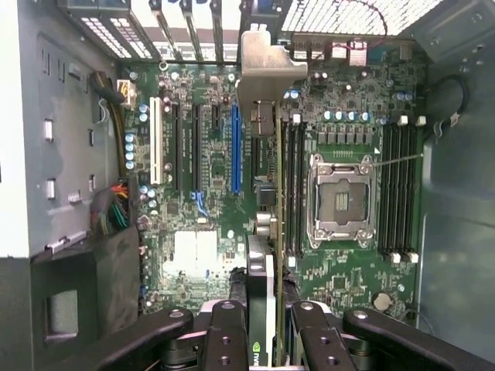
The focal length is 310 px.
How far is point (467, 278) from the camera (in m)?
0.271
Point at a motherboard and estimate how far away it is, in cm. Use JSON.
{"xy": [351, 146], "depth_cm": 32.9}
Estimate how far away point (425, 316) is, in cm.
33.1
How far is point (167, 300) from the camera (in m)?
0.330
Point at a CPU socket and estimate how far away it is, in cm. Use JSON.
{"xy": [341, 193], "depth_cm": 33.0}
